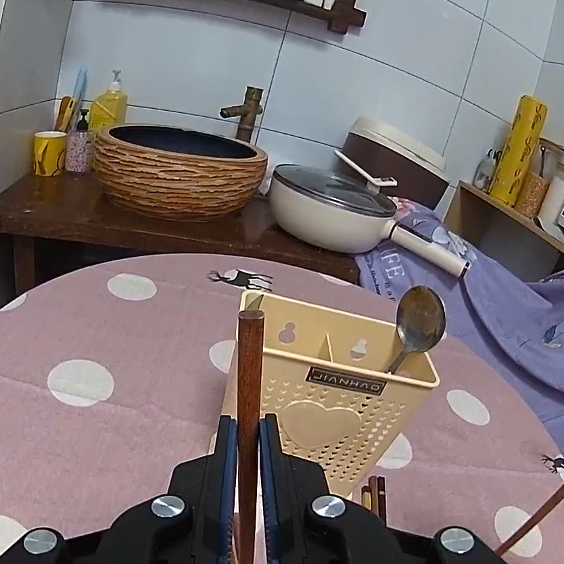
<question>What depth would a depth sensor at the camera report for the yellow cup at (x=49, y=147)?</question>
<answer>87 cm.</answer>
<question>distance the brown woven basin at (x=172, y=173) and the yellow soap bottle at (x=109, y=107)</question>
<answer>My estimate is 42 cm.</answer>
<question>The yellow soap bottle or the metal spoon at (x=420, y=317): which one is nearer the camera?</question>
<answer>Going with the metal spoon.</answer>
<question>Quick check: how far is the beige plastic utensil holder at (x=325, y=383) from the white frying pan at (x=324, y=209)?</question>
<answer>Best guess: 58 cm.</answer>
